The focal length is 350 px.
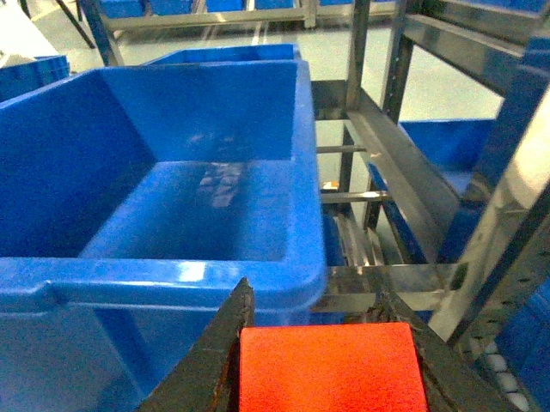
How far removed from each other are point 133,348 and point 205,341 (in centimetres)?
14.2

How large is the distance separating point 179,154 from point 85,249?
0.254 m

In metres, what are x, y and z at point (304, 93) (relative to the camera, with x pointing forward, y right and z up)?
(0.381, 0.026, 0.134)

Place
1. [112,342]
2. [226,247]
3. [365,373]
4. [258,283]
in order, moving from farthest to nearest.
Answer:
[226,247] > [112,342] > [258,283] > [365,373]

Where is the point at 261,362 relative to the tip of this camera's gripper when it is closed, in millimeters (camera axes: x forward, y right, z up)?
(-34, -13, -6)

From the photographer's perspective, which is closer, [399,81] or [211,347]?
[211,347]

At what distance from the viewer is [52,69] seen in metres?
0.911

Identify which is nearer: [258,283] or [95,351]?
[258,283]

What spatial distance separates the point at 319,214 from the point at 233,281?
0.065m

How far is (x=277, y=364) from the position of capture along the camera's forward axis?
0.216ft

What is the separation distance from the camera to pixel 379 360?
65mm

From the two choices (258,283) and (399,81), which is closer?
(258,283)

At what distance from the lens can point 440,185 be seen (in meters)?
0.498

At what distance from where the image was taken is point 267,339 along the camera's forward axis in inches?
2.74

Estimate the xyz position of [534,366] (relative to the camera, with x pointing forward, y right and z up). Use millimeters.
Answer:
(578, 426, -259)

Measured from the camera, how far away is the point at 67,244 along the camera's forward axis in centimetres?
45.4

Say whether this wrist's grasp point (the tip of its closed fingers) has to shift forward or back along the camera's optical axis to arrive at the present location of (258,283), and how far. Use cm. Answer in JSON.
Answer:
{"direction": "forward", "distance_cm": 4.4}

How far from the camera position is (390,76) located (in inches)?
35.93

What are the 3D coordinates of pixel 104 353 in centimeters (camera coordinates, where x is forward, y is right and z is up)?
(18.6, -9.6, -7.6)

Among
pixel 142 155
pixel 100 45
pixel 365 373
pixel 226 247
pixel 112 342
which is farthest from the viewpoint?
pixel 100 45

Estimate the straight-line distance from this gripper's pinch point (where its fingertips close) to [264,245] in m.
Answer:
0.336

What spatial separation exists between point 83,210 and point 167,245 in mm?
168

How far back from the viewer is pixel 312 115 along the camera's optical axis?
0.320 m

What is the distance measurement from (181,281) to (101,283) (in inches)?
1.39

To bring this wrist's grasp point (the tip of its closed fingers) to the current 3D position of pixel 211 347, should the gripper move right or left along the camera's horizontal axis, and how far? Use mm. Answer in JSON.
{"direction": "left", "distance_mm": 23}

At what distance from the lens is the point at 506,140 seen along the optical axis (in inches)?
10.95

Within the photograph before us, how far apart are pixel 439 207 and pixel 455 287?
0.493ft
